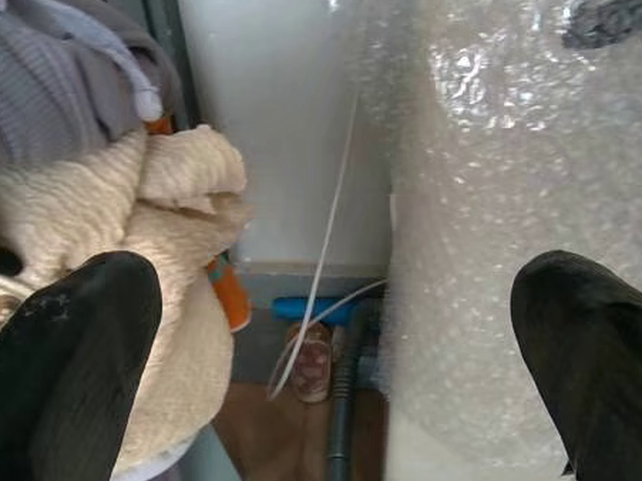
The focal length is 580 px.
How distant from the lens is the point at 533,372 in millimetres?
99

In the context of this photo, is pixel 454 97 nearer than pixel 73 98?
No

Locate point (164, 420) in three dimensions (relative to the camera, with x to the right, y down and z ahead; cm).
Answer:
(-7.2, 8.3, 26.0)

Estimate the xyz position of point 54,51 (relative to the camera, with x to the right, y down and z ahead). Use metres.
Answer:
(-0.096, -0.068, 0.206)

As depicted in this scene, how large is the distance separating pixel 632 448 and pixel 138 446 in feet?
0.748

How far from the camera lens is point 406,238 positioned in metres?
0.315

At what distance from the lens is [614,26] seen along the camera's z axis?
0.747 ft

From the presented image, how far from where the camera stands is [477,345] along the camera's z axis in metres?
0.328

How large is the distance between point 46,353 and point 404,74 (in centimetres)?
23.4

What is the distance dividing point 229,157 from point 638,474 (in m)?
0.238

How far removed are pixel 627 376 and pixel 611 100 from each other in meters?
0.204

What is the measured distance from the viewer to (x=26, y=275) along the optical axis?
0.199 meters

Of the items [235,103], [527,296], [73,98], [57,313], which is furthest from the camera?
[235,103]

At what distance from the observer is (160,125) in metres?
0.275

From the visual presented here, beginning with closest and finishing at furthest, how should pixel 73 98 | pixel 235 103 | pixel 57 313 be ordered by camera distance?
pixel 57 313 → pixel 73 98 → pixel 235 103

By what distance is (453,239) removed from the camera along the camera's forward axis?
0.297m

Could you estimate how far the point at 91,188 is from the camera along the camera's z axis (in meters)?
0.217

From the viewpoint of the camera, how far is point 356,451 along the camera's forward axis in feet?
2.799

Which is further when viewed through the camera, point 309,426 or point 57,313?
point 309,426

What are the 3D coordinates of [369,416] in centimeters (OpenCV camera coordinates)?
(7.5, 27.2, 88.6)

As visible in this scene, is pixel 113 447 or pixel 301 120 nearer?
pixel 113 447

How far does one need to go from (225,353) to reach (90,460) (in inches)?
8.93

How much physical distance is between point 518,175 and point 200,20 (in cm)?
65.4
